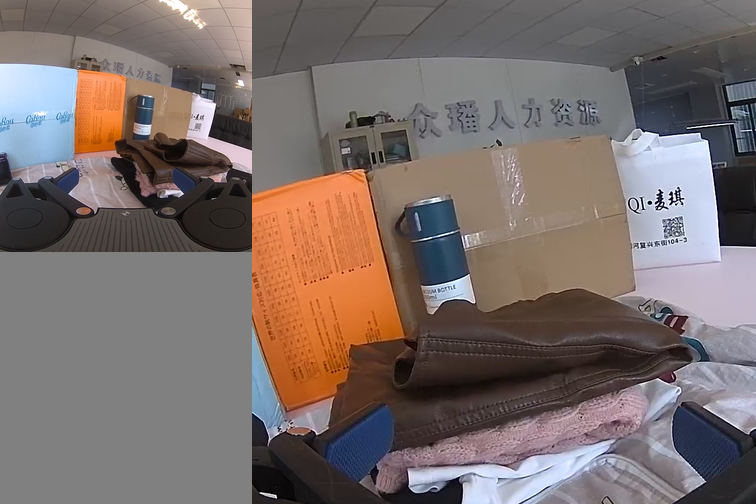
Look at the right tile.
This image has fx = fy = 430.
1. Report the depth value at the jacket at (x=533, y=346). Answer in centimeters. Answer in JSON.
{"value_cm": 26.5}
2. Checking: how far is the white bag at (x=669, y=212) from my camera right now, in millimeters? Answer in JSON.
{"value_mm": 826}
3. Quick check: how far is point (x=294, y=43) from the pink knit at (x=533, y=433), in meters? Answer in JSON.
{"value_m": 3.890}
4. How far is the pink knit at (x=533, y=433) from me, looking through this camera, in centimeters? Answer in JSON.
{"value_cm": 26.2}
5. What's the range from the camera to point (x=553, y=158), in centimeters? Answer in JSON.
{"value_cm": 68.7}
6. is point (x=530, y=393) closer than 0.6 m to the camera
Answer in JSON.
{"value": true}
